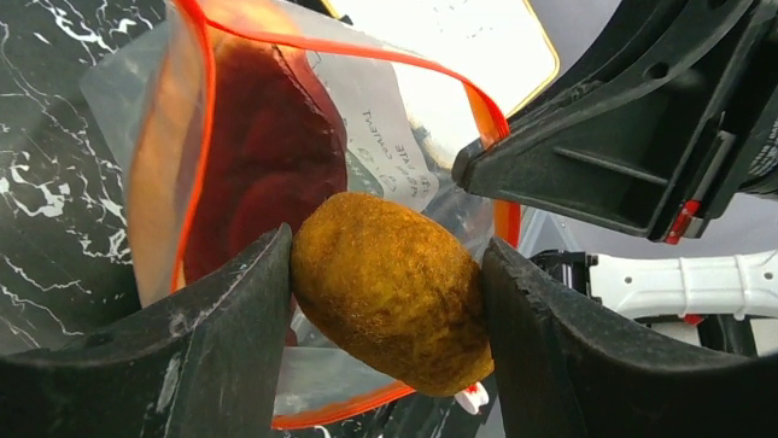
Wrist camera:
Measured at the fingertips, my distance to the zipper at <350, 47> is three inches.
Straight-line range from the fingertips to the dark red eggplant at <265, 150>: two inches.
